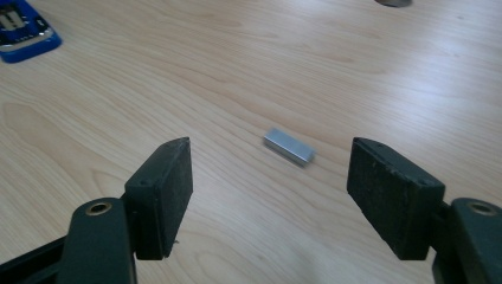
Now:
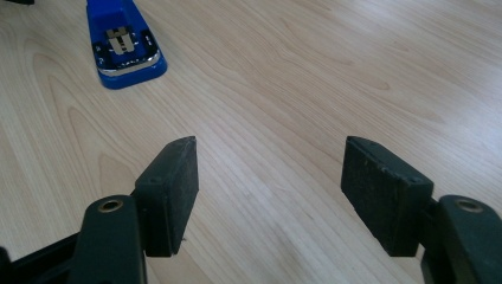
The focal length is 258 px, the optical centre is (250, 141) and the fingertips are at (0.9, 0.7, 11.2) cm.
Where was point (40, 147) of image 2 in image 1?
out of view
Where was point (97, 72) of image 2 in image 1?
out of view
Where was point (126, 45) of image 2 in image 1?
[15, 22]
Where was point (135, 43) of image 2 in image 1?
[26, 22]
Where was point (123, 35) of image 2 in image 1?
[9, 12]
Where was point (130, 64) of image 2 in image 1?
[24, 39]
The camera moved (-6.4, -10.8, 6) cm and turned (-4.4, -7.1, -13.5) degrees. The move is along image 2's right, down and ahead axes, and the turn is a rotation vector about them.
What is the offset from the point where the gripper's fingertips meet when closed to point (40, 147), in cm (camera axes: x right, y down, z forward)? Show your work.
In image 1: out of view, so can't triangulate
Estimated depth ≈ 18.9 cm
Right of the camera = (x − centre x) × depth / focal length = (40 − 250) × 18.9 / 258 = -15.4 cm
Down from the camera = (y − centre y) × depth / focal length = (147 − 141) × 18.9 / 258 = 0.4 cm
Offset = (right, down, depth) − fingertips = (-15.4, 0.4, 18.9) − (0.9, 0.7, 11.2) = (-16.3, -0.3, 7.7) cm
Between the fingers? no
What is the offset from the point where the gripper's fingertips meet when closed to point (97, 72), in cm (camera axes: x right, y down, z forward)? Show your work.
In image 1: out of view, so can't triangulate
Estimated depth ≈ 22.2 cm
Right of the camera = (x − centre x) × depth / focal length = (97 − 250) × 22.2 / 258 = -13.2 cm
Down from the camera = (y − centre y) × depth / focal length = (72 − 141) × 22.2 / 258 = -5.9 cm
Offset = (right, down, depth) − fingertips = (-13.2, -5.9, 22.2) − (0.9, 0.7, 11.2) = (-14.1, -6.6, 11.0) cm
Between the fingers? no
